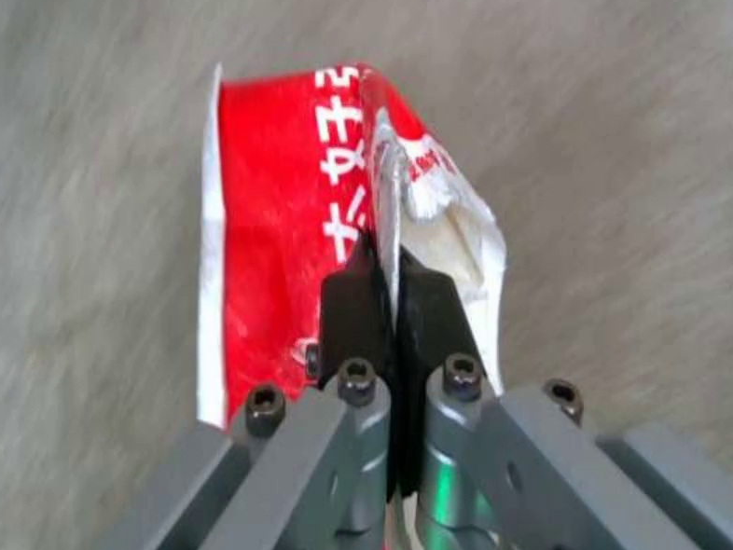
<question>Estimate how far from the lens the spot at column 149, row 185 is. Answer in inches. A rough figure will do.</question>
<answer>approximately 8 inches</answer>
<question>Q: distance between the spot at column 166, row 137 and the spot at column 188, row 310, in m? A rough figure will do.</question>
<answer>approximately 0.06 metres</answer>
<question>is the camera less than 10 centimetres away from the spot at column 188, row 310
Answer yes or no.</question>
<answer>no</answer>
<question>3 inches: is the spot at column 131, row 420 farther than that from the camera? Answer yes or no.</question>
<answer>yes</answer>
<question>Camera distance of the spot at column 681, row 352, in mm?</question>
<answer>approximately 189 millimetres</answer>
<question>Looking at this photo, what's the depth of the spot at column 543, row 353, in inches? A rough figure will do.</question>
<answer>approximately 7 inches</answer>
